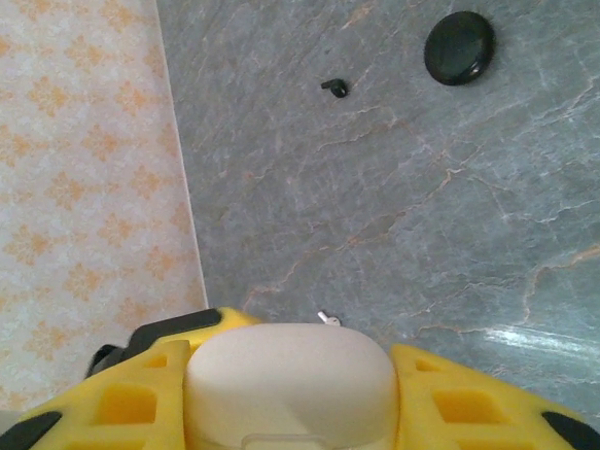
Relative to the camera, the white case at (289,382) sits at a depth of 2.8 inches.
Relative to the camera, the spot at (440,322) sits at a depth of 13.6 inches.
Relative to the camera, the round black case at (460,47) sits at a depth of 10.7 inches.
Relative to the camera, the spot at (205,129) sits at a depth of 22.5 inches.
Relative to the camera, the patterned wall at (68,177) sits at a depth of 24.1 inches.
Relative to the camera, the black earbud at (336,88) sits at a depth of 14.6 inches.
